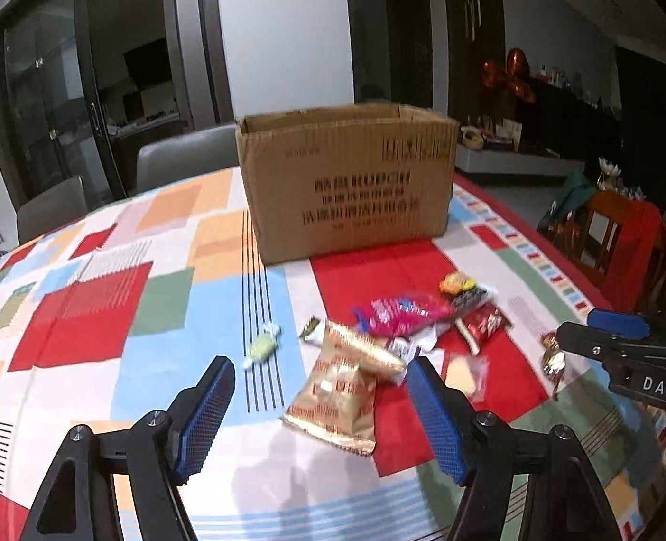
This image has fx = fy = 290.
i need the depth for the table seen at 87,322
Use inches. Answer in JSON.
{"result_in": 10.5}
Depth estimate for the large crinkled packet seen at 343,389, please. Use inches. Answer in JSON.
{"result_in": 6.8}
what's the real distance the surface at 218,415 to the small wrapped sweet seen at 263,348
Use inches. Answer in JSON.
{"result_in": 5.6}
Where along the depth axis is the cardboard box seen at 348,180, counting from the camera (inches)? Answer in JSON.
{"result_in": 11.2}
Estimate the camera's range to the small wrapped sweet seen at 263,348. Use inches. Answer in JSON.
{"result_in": 9.0}
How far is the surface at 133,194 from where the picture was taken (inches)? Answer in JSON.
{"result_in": 109.7}
